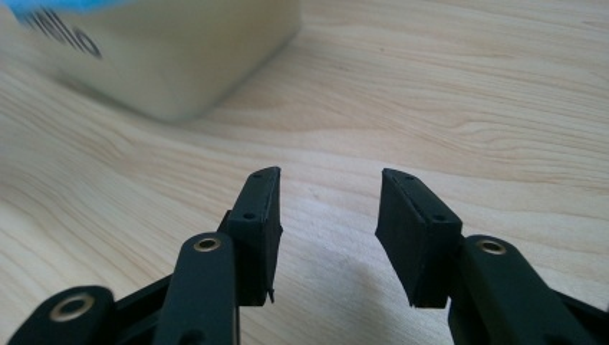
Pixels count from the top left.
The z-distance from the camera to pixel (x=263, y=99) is 19 cm.
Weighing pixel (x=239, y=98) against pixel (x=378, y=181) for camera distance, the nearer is pixel (x=378, y=181).
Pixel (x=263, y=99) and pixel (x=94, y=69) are 9 cm apart.
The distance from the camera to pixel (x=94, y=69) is 17 cm.
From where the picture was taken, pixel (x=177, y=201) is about 15 cm away.
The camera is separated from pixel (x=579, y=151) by 15 cm.
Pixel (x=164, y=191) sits 15 cm from the camera.
